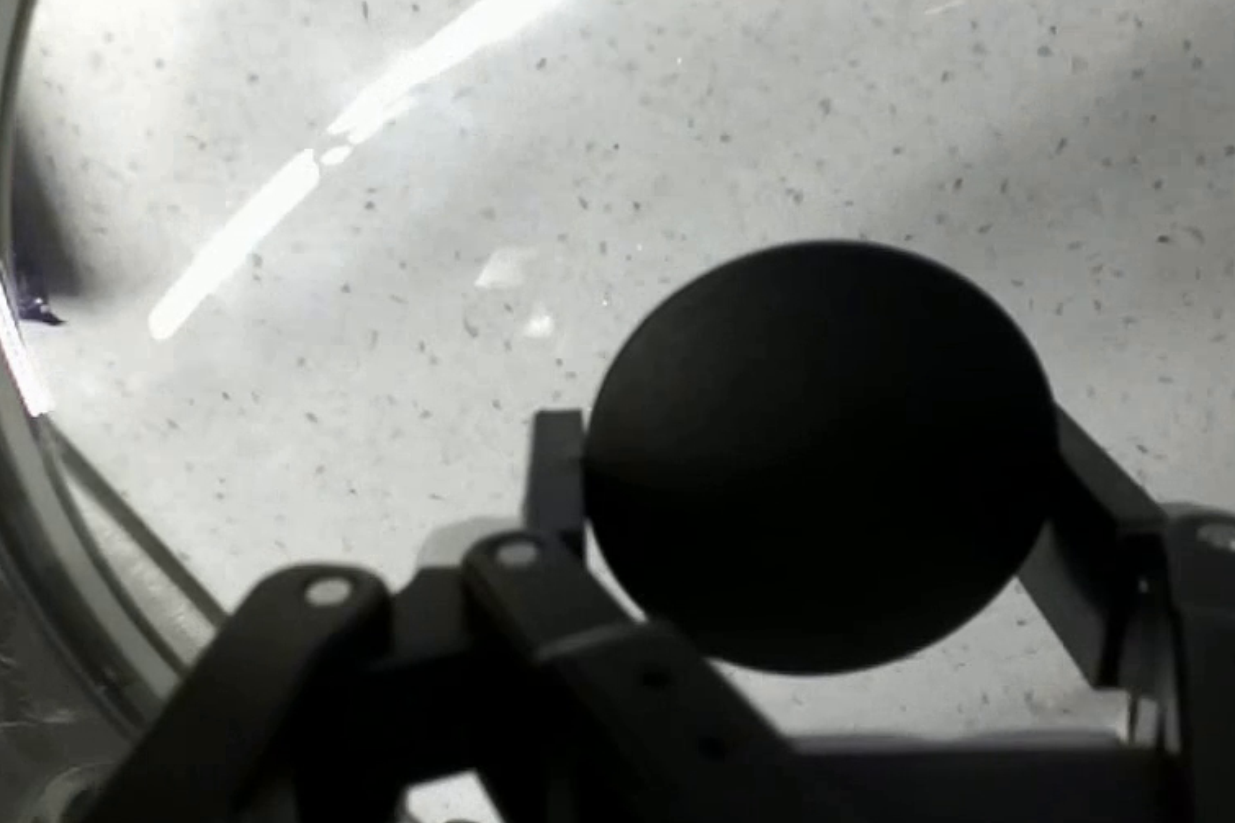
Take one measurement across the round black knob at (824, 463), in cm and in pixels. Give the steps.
Real size ≈ 5.4 cm
Edges: (713, 268), (928, 644)
Size in pixels = √((928 - 713)² + (644 - 268)²) = 433 px
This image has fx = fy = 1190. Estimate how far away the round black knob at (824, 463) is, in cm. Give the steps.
Depth = focal length · real size / size in pixels = 1190 · 5.4 / 433 = 14.8 cm
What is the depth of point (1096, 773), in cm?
9.0
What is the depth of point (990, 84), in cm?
25.0
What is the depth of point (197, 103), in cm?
26.8
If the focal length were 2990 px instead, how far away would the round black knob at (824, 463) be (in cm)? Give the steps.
Depth = focal length · real size / size in pixels = 2990 · 5.4 / 433 = 37.3 cm
